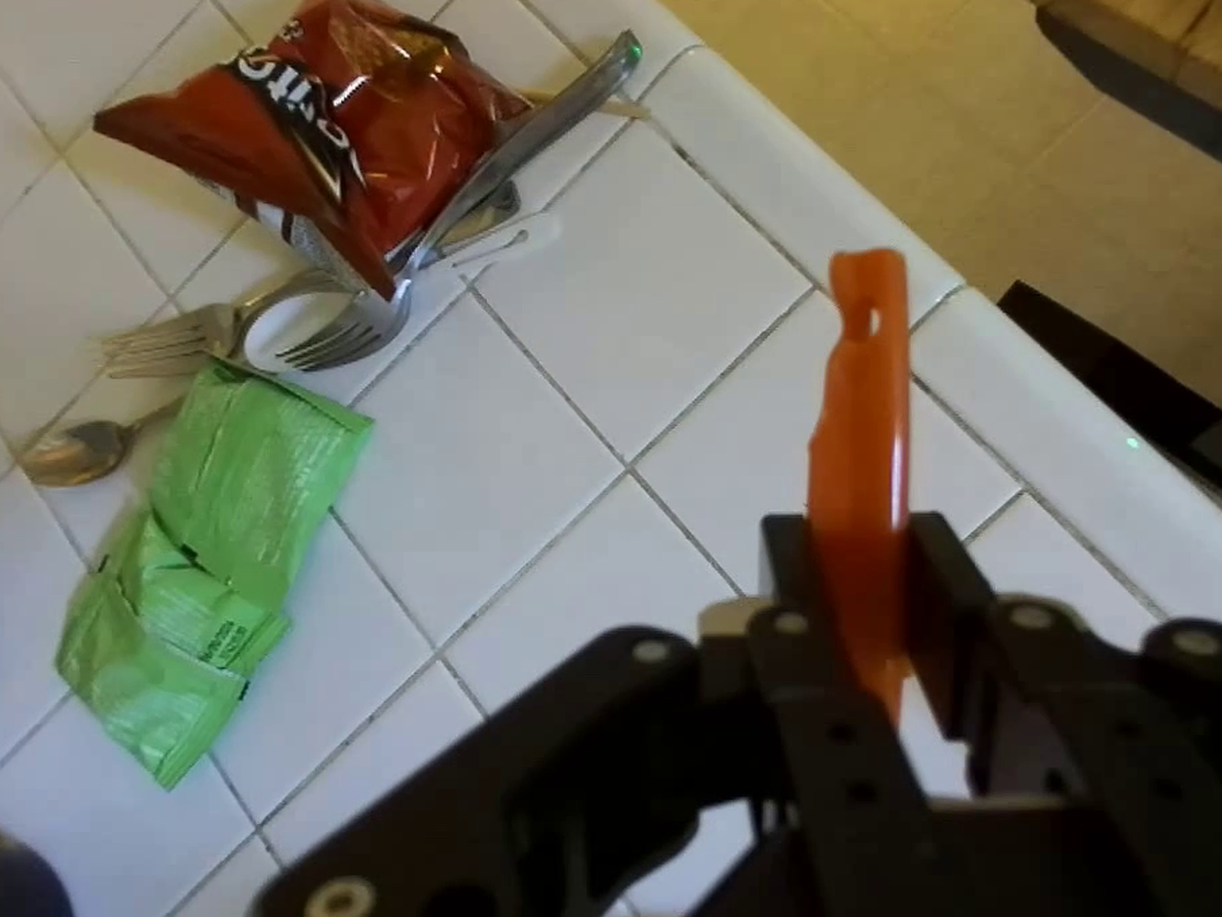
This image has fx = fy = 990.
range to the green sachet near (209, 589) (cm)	43.1
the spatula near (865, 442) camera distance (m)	0.157
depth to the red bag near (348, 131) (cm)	42.6
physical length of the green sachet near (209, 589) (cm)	17.2
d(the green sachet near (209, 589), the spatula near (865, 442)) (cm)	36.4
